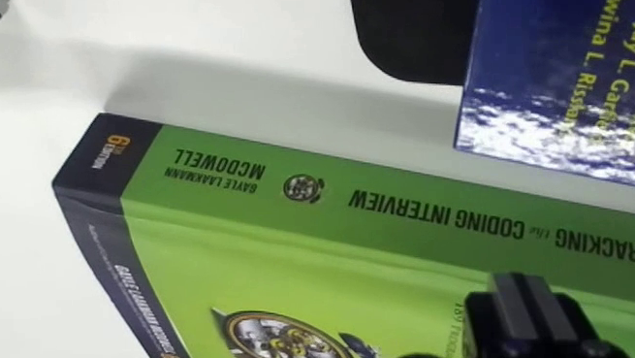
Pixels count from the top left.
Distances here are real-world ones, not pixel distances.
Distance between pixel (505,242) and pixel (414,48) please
3.1 in
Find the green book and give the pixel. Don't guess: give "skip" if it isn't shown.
(360,277)
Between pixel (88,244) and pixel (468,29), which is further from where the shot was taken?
Pixel (88,244)
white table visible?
Yes
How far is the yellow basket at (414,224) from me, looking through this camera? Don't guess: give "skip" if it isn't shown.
skip
